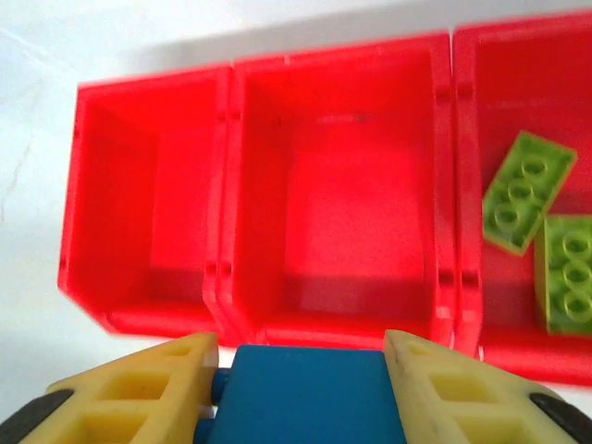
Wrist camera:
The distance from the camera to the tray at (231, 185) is 21cm.
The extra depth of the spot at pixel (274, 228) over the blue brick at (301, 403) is 18cm.
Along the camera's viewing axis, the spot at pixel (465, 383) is 7cm out.
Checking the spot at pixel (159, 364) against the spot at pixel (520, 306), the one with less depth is the spot at pixel (159, 364).
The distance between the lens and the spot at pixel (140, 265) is 29cm.
